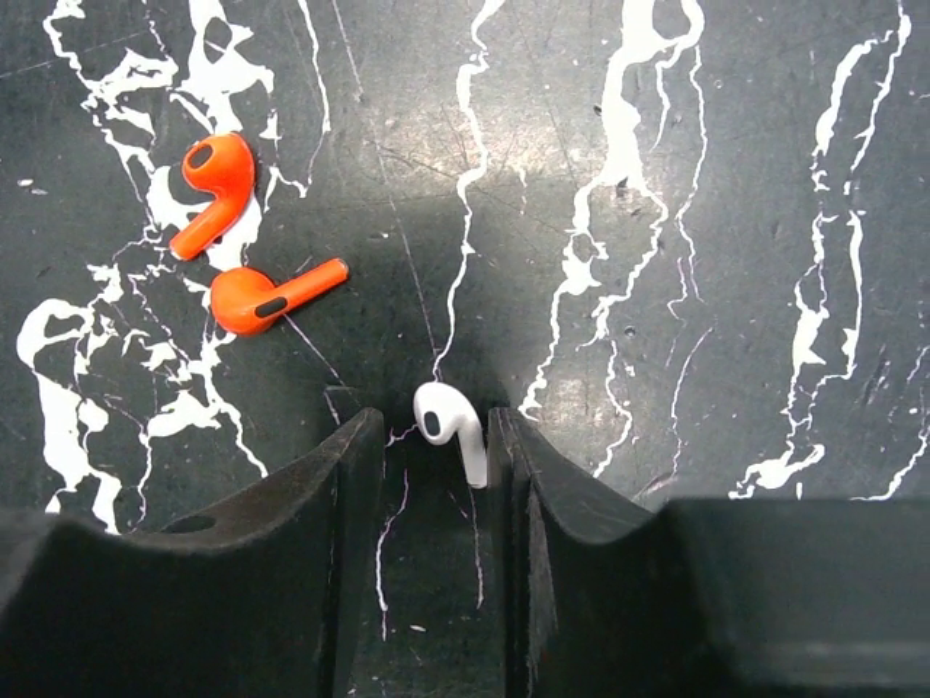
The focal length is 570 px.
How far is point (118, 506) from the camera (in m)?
0.155
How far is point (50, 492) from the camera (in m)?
0.154
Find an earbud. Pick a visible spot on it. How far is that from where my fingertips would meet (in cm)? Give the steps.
Where the fingertips would meet: pixel (434, 419), depth: about 14.9 cm
Earbud: pixel (218, 167), depth: about 12.4 cm
Ahead = object depth - fingertip depth = 12.4 - 14.9 = -2.5 cm
Right of the fingertips: about -4.6 cm
Down from the fingertips: about -5.8 cm
Straight-line distance = sqrt(ahead^2 + right^2 + down^2) = sqrt((-2.5)^2 + (-4.6)^2 + (-5.8)^2) = 7.8 cm
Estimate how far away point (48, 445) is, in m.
0.151
